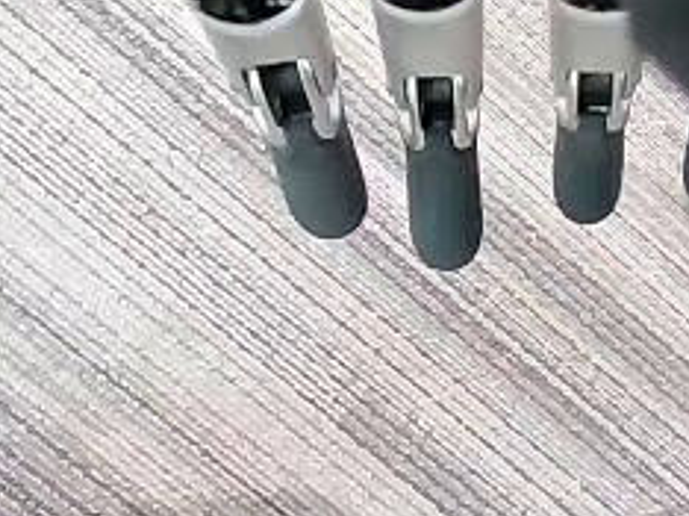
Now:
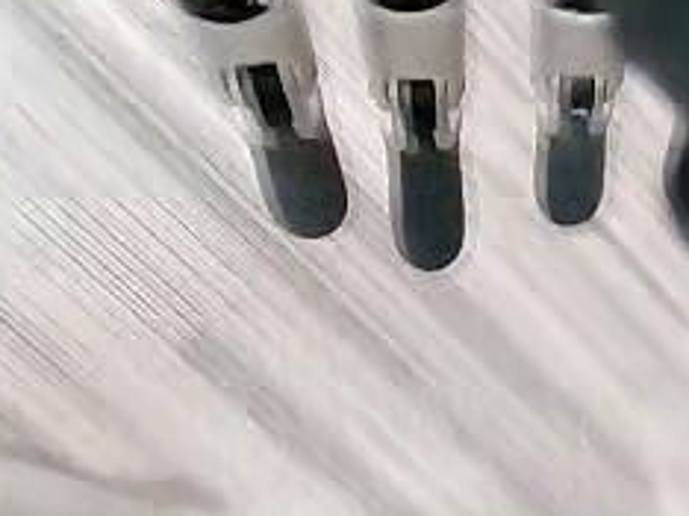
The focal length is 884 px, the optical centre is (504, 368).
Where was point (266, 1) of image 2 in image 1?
on the gripper
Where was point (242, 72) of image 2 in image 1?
on the gripper
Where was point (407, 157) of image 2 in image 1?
on the gripper
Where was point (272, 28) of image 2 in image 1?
on the gripper
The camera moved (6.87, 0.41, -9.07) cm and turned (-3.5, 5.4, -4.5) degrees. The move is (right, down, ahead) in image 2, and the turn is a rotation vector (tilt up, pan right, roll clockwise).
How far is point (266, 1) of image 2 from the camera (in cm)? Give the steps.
In image 1: it moves with the camera, so can't triangulate
Depth by eye ≈ 10.5 cm
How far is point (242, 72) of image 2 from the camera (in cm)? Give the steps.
In image 1: it moves with the camera, so can't triangulate
Depth by eye ≈ 12.4 cm
